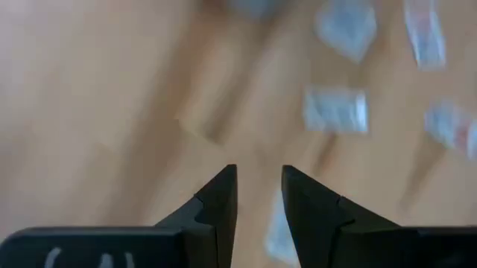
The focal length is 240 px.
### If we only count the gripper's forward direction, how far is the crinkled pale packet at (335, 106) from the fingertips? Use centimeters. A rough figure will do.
14 cm

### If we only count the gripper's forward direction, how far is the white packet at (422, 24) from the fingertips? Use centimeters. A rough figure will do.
17 cm

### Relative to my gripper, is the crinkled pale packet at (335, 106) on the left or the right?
Right

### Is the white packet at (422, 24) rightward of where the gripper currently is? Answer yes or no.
Yes

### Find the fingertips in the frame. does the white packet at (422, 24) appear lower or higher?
Higher

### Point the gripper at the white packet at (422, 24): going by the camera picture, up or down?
Up

